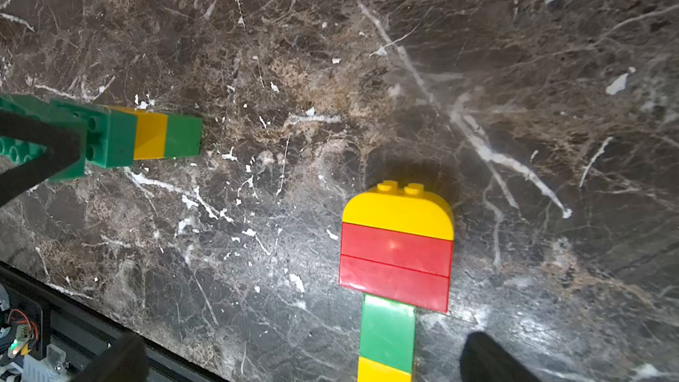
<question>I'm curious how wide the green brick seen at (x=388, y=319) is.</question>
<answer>3.1cm</answer>
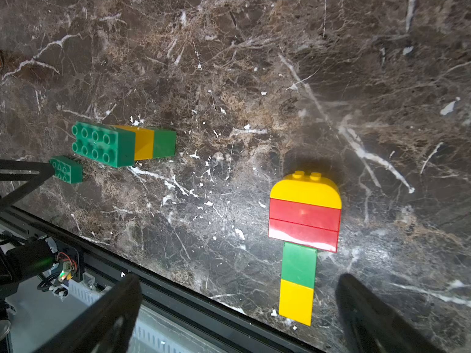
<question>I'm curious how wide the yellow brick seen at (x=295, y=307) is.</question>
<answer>3.2cm</answer>
